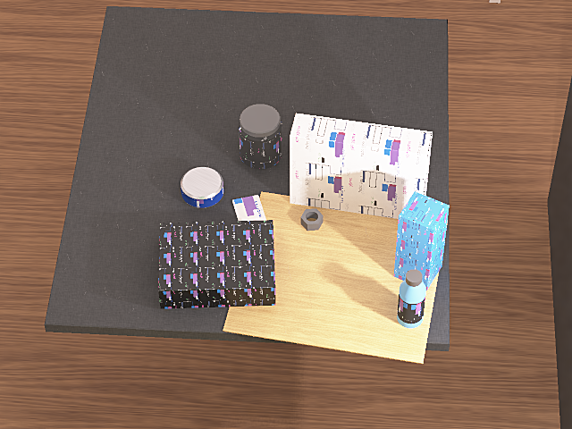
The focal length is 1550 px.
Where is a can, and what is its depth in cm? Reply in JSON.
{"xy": [202, 187], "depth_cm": 306.6}
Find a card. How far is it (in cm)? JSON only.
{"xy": [248, 208], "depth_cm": 307.2}
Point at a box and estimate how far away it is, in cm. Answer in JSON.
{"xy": [421, 238], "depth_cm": 283.3}
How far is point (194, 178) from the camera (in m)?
3.081
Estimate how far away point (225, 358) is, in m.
3.595
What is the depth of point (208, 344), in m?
3.620
